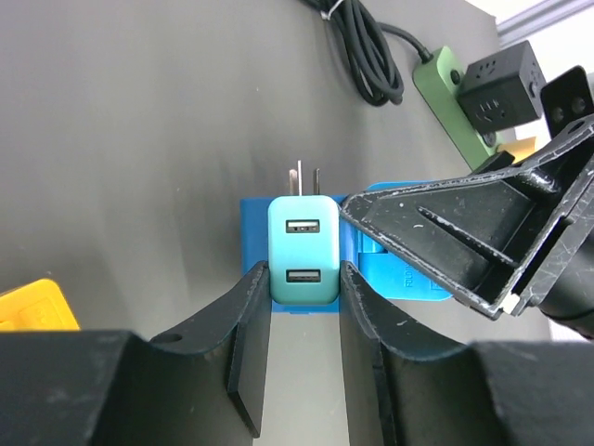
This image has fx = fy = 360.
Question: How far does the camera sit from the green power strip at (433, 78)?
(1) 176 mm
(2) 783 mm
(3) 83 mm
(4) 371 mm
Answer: 4

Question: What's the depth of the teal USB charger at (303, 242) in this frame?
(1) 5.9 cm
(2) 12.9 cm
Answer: 2

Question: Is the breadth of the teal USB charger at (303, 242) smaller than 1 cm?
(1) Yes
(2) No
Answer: 2

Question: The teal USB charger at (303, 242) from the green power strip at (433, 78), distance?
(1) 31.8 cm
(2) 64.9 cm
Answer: 1

